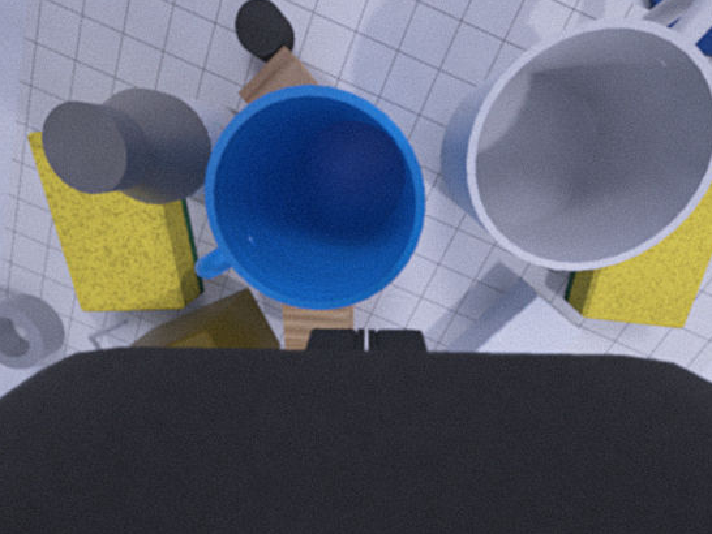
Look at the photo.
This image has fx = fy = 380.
Q: From the camera, how far is the cap at [264, 29]?
A: Approx. 0.191 meters.
Q: which of the block at [277, 76] and pixel [20, 268] does the camera see from farther away
A: Pixel [20, 268].
Q: What's the distance from my viewpoint to the mug at [313, 198]?
A: Approx. 0.232 meters.
Q: Relative to the camera, is pixel [201, 14] farther off than the bottle at [134, 145]? Answer yes or no.
A: Yes.
Q: Depth estimate for the sponge at [659, 270], please.
A: Approx. 0.202 meters.
Q: What's the distance from my viewpoint to pixel [125, 107]?
A: Approx. 0.138 meters.
Q: What's the z-distance of pixel [118, 245] from the camera?
A: Approx. 0.225 meters.
Q: How far off is pixel [359, 228] from whoever took this picture?
A: Approx. 0.235 meters.
